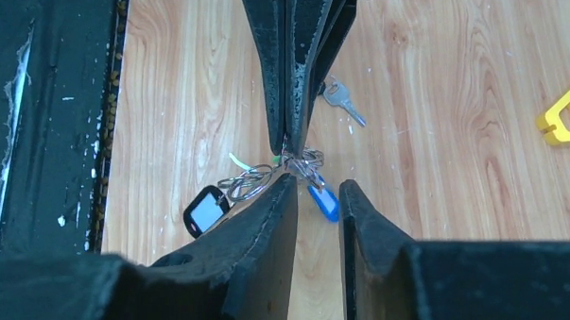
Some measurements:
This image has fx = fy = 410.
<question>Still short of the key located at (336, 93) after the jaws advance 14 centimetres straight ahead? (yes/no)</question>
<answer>Yes</answer>
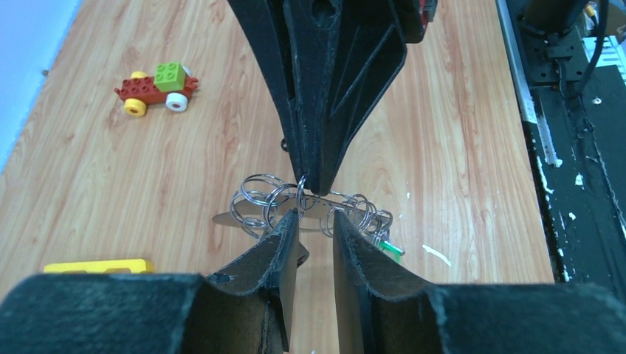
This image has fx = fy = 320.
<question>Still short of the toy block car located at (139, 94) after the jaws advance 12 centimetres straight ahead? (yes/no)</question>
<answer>Yes</answer>
